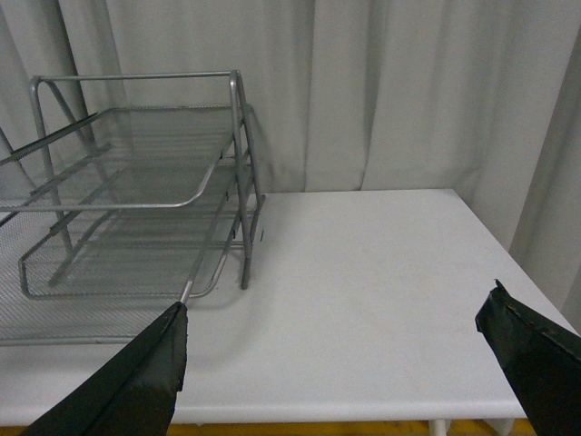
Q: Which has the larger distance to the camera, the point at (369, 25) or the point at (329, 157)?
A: point at (329, 157)
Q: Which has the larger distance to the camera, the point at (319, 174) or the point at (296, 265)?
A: point at (319, 174)
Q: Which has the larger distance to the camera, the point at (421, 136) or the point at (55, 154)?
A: point at (421, 136)
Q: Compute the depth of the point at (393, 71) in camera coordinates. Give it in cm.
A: 59.8
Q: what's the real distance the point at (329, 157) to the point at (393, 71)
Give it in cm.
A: 18.7
